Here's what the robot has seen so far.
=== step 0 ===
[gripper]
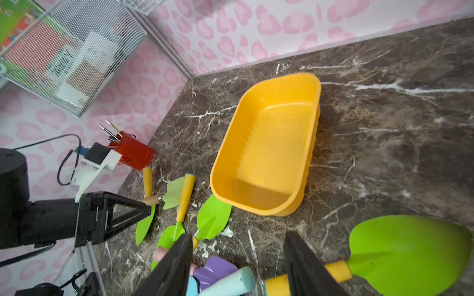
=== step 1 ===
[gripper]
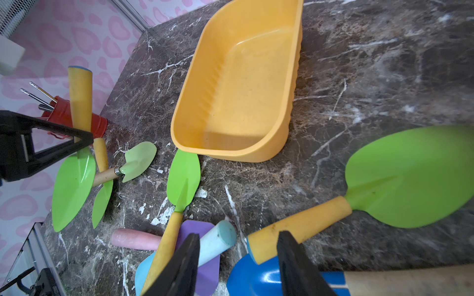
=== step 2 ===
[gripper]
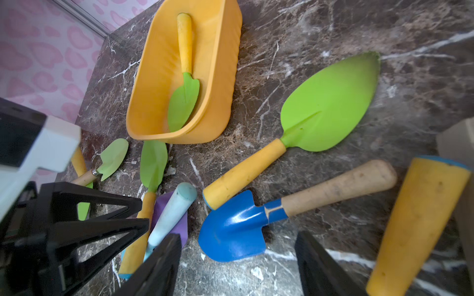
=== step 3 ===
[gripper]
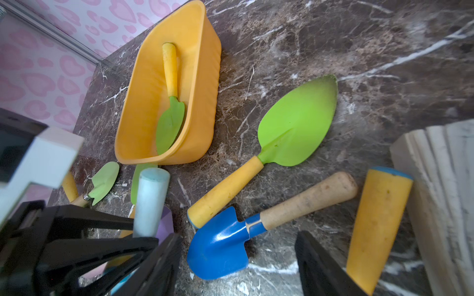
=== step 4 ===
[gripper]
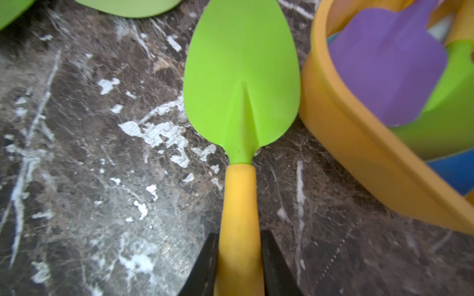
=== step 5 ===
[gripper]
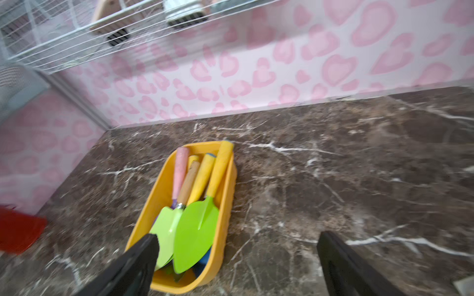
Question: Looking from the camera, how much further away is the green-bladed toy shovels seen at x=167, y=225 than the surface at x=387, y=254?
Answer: Approx. 3.3 inches

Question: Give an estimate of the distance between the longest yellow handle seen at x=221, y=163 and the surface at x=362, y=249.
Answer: Approx. 9.6 inches

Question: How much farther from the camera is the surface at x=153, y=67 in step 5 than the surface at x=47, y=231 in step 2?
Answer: 14.9 inches

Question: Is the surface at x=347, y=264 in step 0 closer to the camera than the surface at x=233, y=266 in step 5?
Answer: Yes

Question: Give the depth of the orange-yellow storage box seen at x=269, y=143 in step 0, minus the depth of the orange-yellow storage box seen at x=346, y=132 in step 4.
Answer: 9.9 inches

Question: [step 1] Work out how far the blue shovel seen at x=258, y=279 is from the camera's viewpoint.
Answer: Approx. 6.8 inches

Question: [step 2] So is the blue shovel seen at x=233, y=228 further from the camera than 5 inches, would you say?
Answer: Yes

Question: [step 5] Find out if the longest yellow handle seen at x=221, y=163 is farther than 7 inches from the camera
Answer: Yes

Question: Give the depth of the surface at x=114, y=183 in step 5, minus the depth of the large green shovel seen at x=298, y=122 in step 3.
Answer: 12.3 inches

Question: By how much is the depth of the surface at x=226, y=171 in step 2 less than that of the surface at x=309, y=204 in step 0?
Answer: 1.4 inches

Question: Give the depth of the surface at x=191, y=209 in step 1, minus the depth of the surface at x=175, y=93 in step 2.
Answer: -1.9 inches

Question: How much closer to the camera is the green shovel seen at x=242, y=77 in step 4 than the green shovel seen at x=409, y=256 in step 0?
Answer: 2.9 inches

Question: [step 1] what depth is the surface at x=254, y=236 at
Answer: Approx. 6.4 inches

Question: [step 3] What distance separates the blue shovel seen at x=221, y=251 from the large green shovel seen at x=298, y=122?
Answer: Approx. 6.4 inches

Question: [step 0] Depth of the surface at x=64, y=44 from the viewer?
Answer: Approx. 18.1 inches

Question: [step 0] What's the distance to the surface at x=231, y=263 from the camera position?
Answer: Approx. 11.0 inches

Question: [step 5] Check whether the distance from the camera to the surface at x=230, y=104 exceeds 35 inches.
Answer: No

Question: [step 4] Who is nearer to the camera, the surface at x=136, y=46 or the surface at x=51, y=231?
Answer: The surface at x=51, y=231

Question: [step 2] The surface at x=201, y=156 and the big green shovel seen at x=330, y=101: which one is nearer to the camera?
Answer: The big green shovel seen at x=330, y=101

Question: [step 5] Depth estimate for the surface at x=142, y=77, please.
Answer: Approx. 21.0 inches

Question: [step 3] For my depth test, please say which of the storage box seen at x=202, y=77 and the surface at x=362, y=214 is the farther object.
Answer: The storage box seen at x=202, y=77

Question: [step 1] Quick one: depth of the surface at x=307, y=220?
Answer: Approx. 6.1 inches

